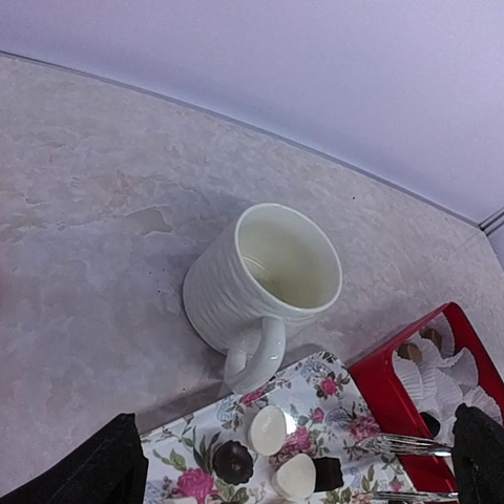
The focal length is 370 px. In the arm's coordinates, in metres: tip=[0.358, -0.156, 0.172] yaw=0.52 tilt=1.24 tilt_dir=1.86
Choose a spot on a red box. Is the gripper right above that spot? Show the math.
Red box: at (393, 408)
Where the gripper would land: (156, 473)
Gap right in the picture ≈ 0.180 m
Gap up in the picture ≈ 0.065 m
Picture right, in the arm's axes = (cos(yaw), sin(yaw)) = (cos(0.52), sin(0.52)) = (0.868, 0.497)
Picture up, in the arm's axes = (-sin(yaw), cos(yaw)) = (-0.497, 0.868)
Move = gap right · picture right + gap up · picture up = 0.180 · (0.868, 0.497) + 0.065 · (-0.497, 0.868) = (0.124, 0.146) m
Goal = tip + move = (0.358, -0.156) + (0.124, 0.146) = (0.482, -0.010) m
Distance to move = √(0.124² + 0.146²) = 0.192 m
Lined up (within 0.02 m)? 0.192 ≥ 0.02, so no
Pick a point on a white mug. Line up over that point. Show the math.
White mug: at (269, 275)
Where the gripper would land: (156, 473)
Gap right in the picture ≈ 0.062 m
Gap up in the picture ≈ 0.167 m
Picture right, in the arm's axes = (cos(yaw), sin(yaw)) = (cos(0.52), sin(0.52)) = (0.868, 0.497)
Picture up, in the arm's axes = (-sin(yaw), cos(yaw)) = (-0.497, 0.868)
Move = gap right · picture right + gap up · picture up = 0.062 · (0.868, 0.497) + 0.167 · (-0.497, 0.868) = (-0.029, 0.176) m
Goal = tip + move = (0.358, -0.156) + (-0.029, 0.176) = (0.329, 0.020) m
Distance to move = √((-0.029)² + 0.176²) = 0.178 m
Lined up before moving (within 0.02 m)? 0.178 ≥ 0.02, so no
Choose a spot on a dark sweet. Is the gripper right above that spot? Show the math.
Dark sweet: at (232, 459)
Where the gripper would land: (156, 473)
Gap right in the picture ≈ 0.043 m
Gap up in the picture ≈ 0.015 m
Picture right, in the arm's axes = (cos(yaw), sin(yaw)) = (cos(0.52), sin(0.52)) = (0.868, 0.497)
Picture up, in the arm's axes = (-sin(yaw), cos(yaw)) = (-0.497, 0.868)
Move = gap right · picture right + gap up · picture up = 0.043 · (0.868, 0.497) + 0.015 · (-0.497, 0.868) = (0.030, 0.034) m
Goal = tip + move = (0.358, -0.156) + (0.030, 0.034) = (0.388, -0.122) m
Distance to move = √(0.030² + 0.034²) = 0.045 m
Lined up (within 0.02 m)? 0.045 ≥ 0.02, so no
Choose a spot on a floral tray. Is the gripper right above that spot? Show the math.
Floral tray: at (316, 393)
Where the gripper would land: (156, 473)
Gap right in the picture ≈ 0.127 m
Gap up in the picture ≈ 0.084 m
Picture right, in the arm's axes = (cos(yaw), sin(yaw)) = (cos(0.52), sin(0.52)) = (0.868, 0.497)
Picture up, in the arm's axes = (-sin(yaw), cos(yaw)) = (-0.497, 0.868)
Move = gap right · picture right + gap up · picture up = 0.127 · (0.868, 0.497) + 0.084 · (-0.497, 0.868) = (0.068, 0.136) m
Goal = tip + move = (0.358, -0.156) + (0.068, 0.136) = (0.426, -0.020) m
Distance to move = √(0.068² + 0.136²) = 0.152 m
Lined up (within 0.02 m)? 0.152 ≥ 0.02, so no
